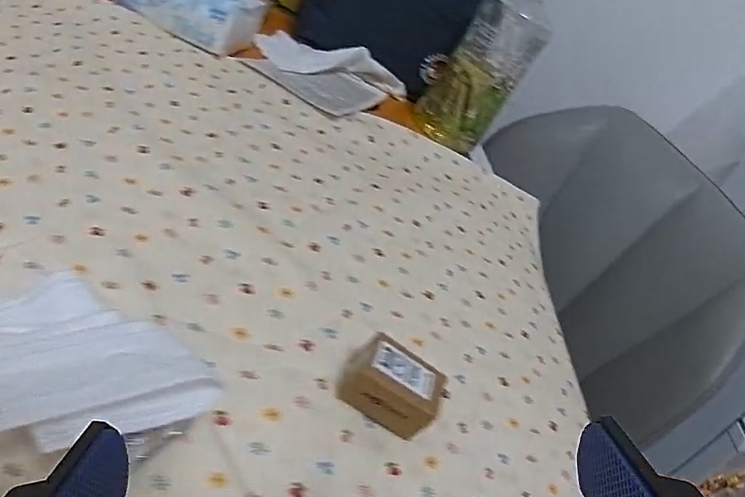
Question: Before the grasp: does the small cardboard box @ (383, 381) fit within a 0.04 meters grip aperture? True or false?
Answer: False

